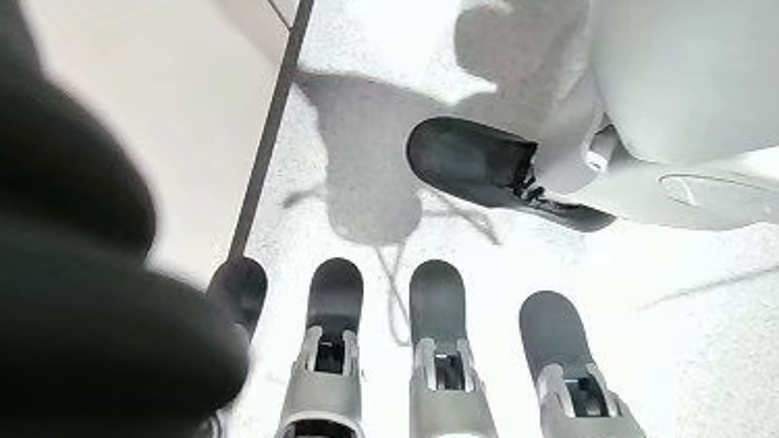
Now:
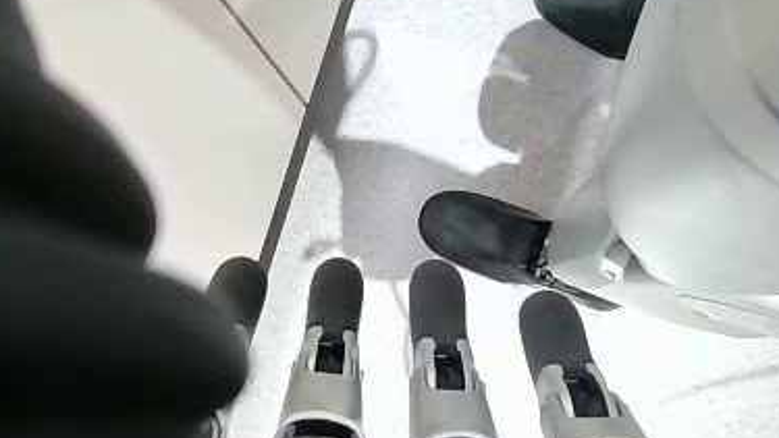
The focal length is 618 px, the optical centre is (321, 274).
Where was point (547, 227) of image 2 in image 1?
[532, 148]
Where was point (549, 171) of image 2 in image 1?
[535, 94]
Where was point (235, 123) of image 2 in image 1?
[221, 45]
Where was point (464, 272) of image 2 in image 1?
[452, 200]
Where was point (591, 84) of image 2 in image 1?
[576, 5]
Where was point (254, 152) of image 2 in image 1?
[240, 78]
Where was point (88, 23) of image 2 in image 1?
out of view
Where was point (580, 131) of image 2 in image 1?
[566, 54]
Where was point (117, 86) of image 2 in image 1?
out of view
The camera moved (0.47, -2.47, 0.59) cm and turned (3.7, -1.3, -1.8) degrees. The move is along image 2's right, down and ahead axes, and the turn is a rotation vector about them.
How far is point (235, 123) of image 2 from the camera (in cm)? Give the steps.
Same point in image 1: (221, 45)
Lens distortion: small
With the camera's turn undone = (221, 45) rotated by (-3.7, 1.3, 1.8) degrees = (244, 87)
Disparity in y = 87 - 123 = -36 px
Pixels from centre = 87 - 274 = -187 px
Depth = (focal length * move down - pixels from centre * move ahead) / disparity = (618 * (-2.47) - (-187) * 0.59) / (-36) = (-1526.46 - (-110.33)) / (-36) = -1416.13 / (-36) = 39.3 cm
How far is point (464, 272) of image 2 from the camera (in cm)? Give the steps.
Same point in image 1: (452, 200)
Lens distortion: small
With the camera's turn undone = (452, 200) rotated by (-3.7, 1.3, 1.8) degrees = (468, 244)
Disparity in y = 244 - 272 = -28 px
Pixels from centre = 244 - 274 = -30 px
Depth = (focal length * move down - pixels from centre * move ahead) / disparity = (618 * (-2.47) - (-30) * 0.59) / (-28) = (-1526.46 - (-17.7)) / (-28) = -1508.76 / (-28) = 53.9 cm
